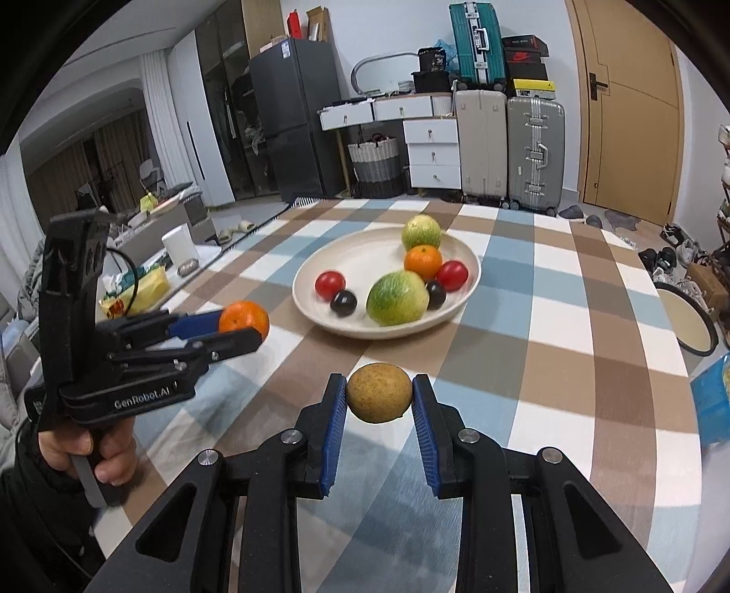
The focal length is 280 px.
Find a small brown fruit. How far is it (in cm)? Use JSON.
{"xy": [379, 392], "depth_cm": 11.0}
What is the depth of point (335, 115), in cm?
157.1
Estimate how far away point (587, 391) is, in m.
0.17
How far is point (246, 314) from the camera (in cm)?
18.7
